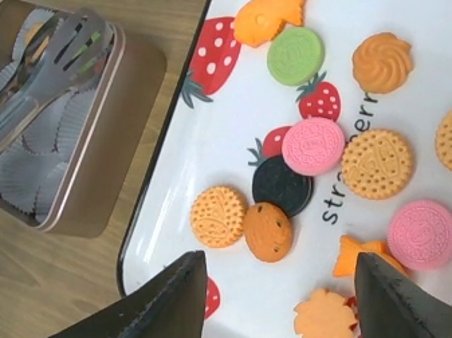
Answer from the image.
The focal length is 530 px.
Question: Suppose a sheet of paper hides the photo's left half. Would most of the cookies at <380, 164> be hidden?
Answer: No.

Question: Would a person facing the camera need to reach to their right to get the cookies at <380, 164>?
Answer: No.

